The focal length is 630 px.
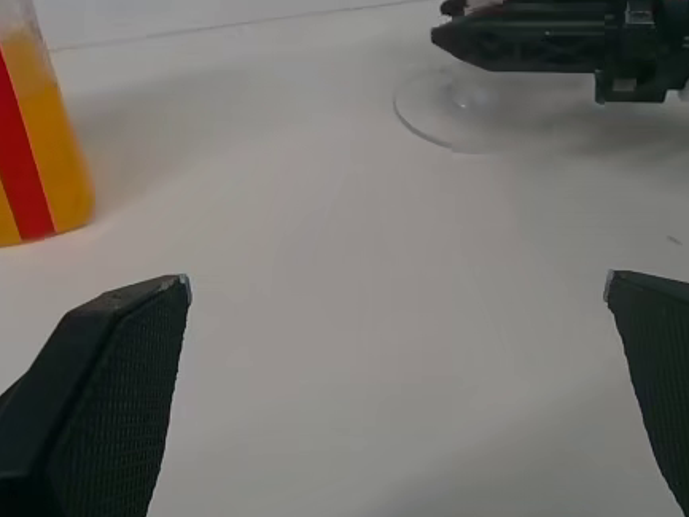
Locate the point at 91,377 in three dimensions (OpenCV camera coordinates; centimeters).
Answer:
(-2.7, 1.3, 6.8)

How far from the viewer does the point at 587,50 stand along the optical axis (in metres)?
0.24

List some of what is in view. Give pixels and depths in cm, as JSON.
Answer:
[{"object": "orange-yellow drink", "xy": [0, 155], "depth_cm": 19.9}]

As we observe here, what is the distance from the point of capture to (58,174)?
0.21m

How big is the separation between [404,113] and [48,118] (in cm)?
15.2

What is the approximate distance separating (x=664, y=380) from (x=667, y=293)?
0.01m

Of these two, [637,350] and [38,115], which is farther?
[38,115]

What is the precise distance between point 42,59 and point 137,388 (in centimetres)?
15.5

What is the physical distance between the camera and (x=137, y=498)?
0.08 m

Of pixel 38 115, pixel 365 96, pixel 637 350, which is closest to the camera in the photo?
pixel 637 350

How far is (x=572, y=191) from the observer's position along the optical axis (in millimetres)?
258

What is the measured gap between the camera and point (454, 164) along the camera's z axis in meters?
0.27

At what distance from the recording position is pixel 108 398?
0.234 ft

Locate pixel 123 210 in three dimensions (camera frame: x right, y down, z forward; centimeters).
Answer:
(-8.2, -1.8, 23.7)

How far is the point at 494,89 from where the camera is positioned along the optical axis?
30.9cm

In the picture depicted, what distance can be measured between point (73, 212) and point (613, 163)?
0.22m

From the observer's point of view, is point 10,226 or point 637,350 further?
point 10,226

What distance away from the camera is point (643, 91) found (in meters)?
0.24
